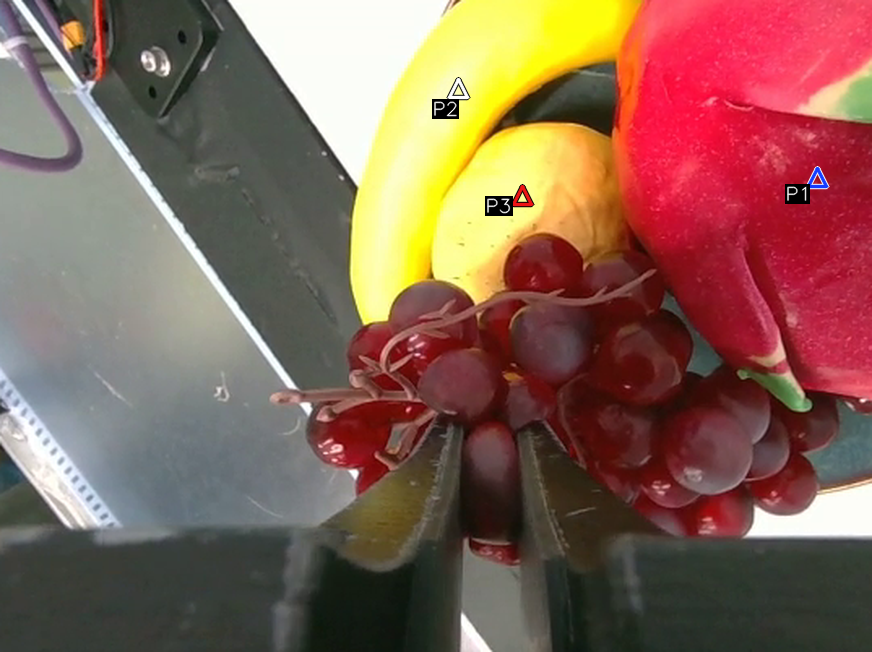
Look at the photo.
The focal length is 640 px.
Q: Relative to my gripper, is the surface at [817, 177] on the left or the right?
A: Right.
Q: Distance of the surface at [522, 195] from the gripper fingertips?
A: 6.9 centimeters.
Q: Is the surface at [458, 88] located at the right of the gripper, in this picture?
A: No.
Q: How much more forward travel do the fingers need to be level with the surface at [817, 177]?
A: 1.8 centimeters.
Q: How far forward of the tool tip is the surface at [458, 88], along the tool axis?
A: 10.0 centimeters.
